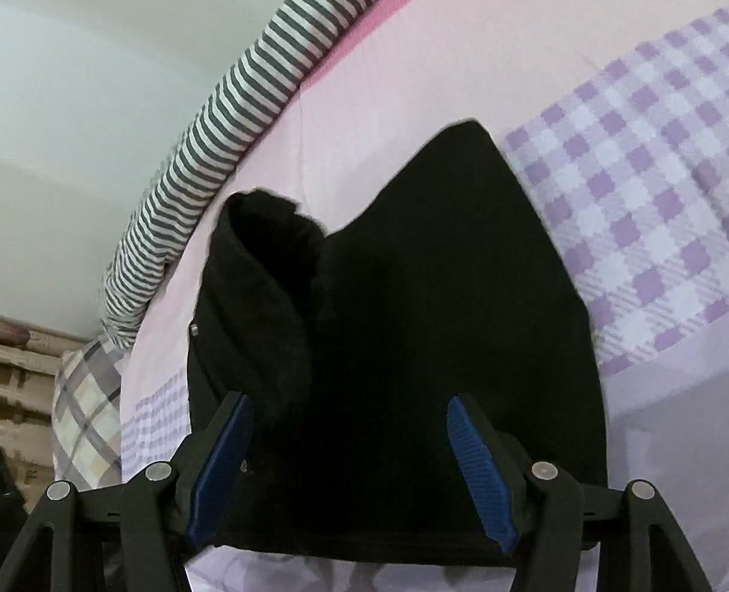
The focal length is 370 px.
Which one is closer to the lens, the surface at (536, 376) or the surface at (572, 89), in this image? surface at (536, 376)
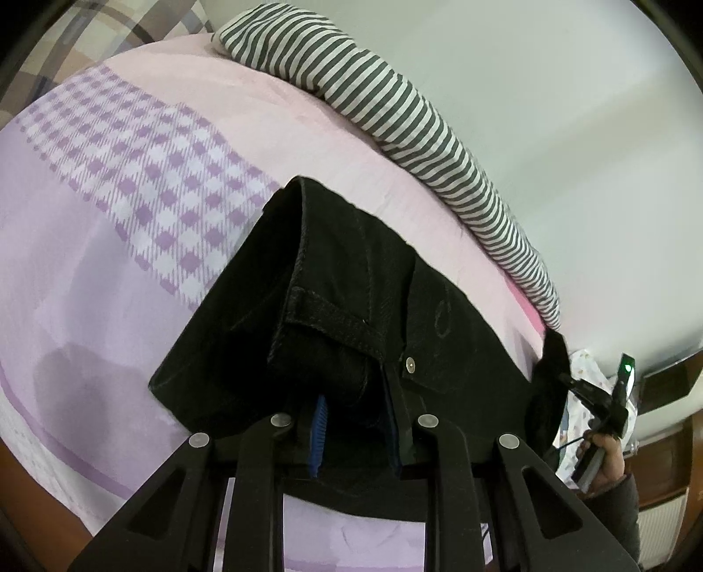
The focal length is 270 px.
Which one is closer to the lens, the surface at (526, 380) or the surface at (303, 486), in this image? surface at (303, 486)
